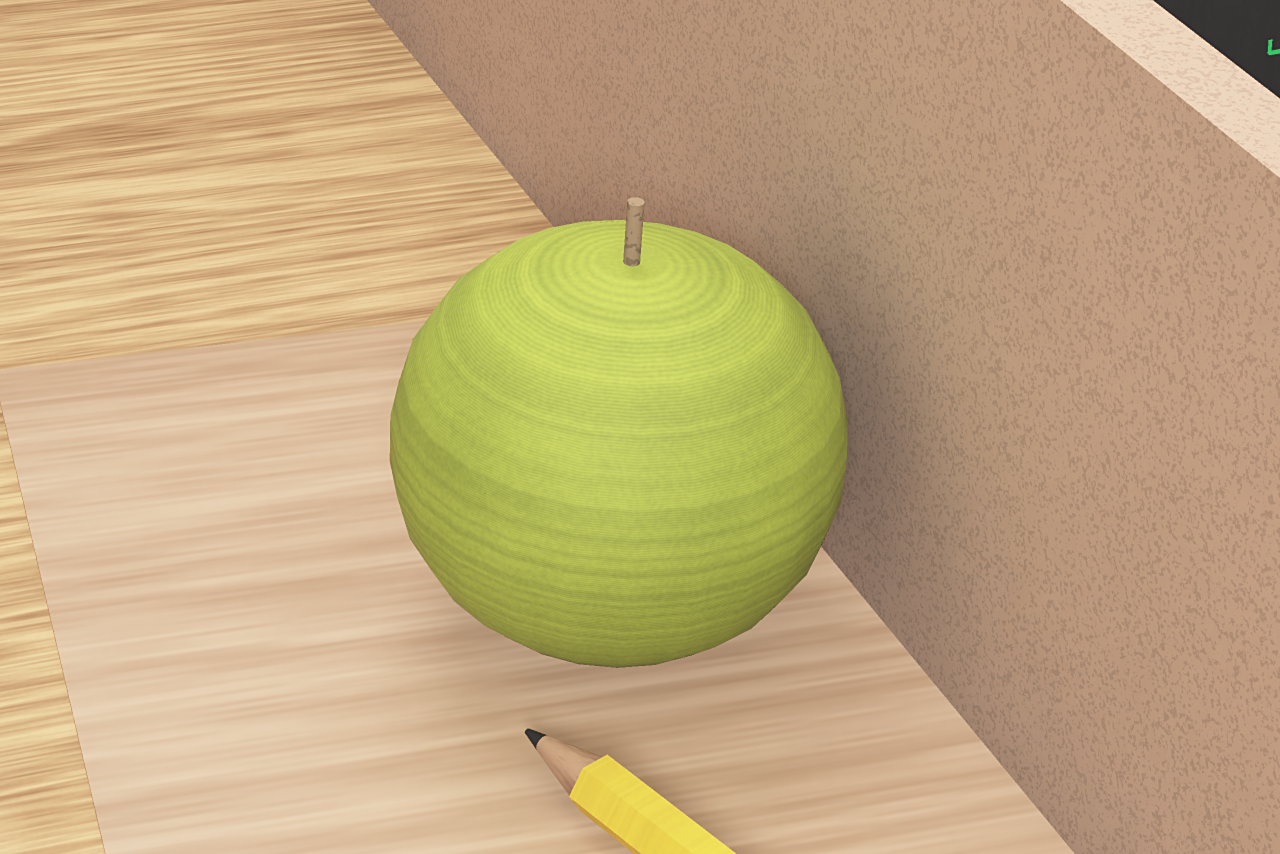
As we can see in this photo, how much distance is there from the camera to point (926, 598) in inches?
17.55

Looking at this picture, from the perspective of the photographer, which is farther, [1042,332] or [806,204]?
[806,204]

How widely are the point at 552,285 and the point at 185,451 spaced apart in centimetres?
9.7

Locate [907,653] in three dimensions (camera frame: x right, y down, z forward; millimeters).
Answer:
(42, 36, 455)

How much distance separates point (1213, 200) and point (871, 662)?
121mm

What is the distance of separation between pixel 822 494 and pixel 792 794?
4.4 centimetres

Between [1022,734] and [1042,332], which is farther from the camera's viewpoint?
[1022,734]

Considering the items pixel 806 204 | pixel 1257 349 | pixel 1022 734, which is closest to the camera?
pixel 1257 349

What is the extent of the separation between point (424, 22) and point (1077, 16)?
0.251 m

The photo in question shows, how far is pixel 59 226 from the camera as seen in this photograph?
54.7cm

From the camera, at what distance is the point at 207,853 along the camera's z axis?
408 millimetres

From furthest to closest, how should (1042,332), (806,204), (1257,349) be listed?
(806,204)
(1042,332)
(1257,349)

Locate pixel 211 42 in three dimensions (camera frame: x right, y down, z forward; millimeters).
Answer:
(-91, -81, 612)

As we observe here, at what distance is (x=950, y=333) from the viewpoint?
0.423m

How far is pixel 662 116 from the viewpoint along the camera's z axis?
50.1 cm

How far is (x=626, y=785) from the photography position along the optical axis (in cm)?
41.2

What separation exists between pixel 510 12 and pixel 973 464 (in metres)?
0.174

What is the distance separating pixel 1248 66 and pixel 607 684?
182mm

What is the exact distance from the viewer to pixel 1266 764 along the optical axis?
1.210 ft

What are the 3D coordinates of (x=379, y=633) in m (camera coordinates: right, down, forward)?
(-0.041, 0.032, 0.451)

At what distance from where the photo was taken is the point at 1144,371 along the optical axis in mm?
377

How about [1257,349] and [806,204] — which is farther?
[806,204]

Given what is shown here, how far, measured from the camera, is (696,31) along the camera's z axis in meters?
0.482
